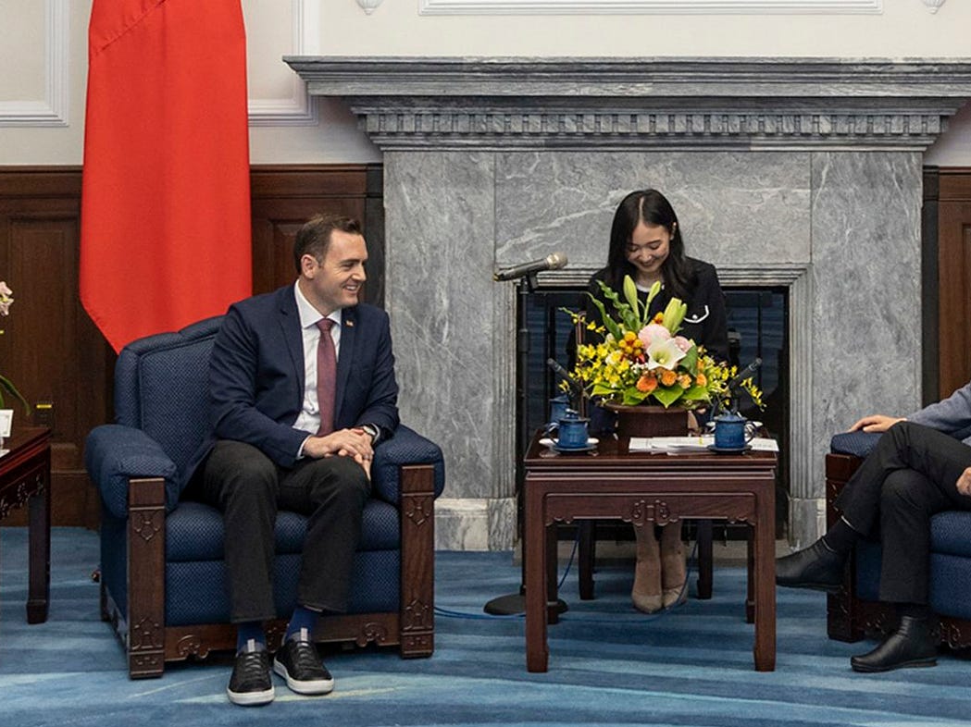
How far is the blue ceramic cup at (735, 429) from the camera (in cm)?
403.5
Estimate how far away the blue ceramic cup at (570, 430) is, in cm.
405.5
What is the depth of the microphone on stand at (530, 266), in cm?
441.4
